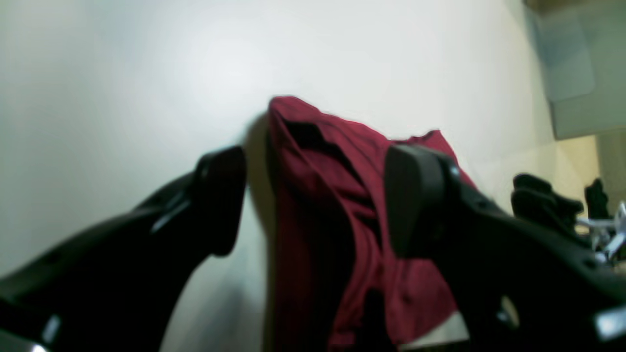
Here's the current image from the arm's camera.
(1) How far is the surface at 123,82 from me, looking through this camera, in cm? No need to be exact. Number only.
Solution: 15
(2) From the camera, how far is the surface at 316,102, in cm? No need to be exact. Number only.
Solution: 22
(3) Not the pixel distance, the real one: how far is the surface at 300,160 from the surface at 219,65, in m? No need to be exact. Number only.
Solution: 0.08
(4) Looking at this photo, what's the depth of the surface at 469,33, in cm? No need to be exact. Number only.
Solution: 42
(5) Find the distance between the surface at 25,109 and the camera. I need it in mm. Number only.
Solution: 122
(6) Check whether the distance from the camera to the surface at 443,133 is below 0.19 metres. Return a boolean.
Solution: false
